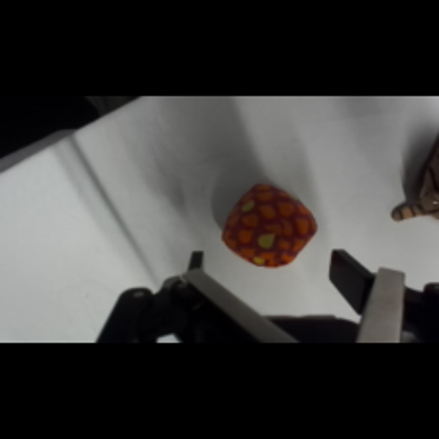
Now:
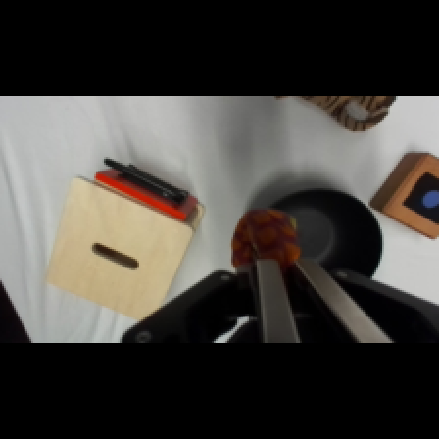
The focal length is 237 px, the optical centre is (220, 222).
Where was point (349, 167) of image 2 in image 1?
out of view
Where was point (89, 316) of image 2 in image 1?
out of view
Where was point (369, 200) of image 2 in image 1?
out of view
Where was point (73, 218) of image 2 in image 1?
out of view
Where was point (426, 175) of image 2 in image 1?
out of view
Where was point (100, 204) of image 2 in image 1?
out of view
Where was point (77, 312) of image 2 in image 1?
out of view
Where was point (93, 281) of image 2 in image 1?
out of view
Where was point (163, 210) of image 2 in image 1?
out of view
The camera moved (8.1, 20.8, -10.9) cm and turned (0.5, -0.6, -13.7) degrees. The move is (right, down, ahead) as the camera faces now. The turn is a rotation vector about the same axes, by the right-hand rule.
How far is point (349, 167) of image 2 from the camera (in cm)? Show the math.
Same point in image 1: out of view, so can't triangulate
Estimated depth ≈ 34.1 cm
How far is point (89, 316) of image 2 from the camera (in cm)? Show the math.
Same point in image 1: out of view, so can't triangulate
Estimated depth ≈ 44.7 cm
